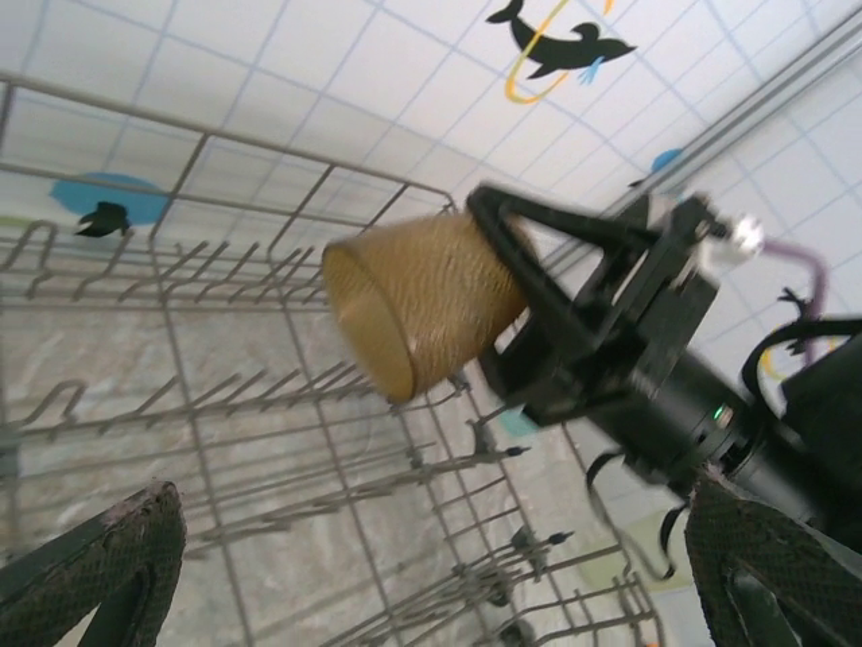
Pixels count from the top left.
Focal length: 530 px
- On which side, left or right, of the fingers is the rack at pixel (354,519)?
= left
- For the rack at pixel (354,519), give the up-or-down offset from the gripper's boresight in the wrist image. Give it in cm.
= down: 29.2
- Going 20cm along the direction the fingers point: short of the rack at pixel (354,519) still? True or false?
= true
